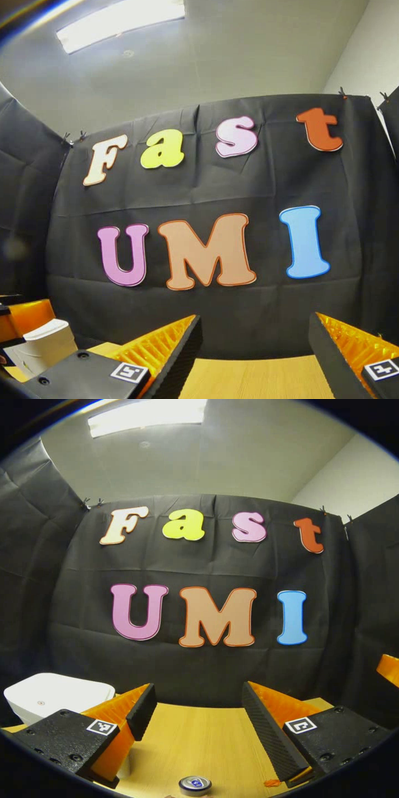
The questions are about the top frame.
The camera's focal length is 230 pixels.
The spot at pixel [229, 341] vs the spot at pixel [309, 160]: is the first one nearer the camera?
yep

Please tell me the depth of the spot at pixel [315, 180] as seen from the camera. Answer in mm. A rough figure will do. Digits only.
812

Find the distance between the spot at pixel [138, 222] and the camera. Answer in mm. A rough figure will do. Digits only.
974

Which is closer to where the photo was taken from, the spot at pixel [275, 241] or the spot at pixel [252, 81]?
spot at pixel [275, 241]

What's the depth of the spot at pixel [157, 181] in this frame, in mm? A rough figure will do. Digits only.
1032

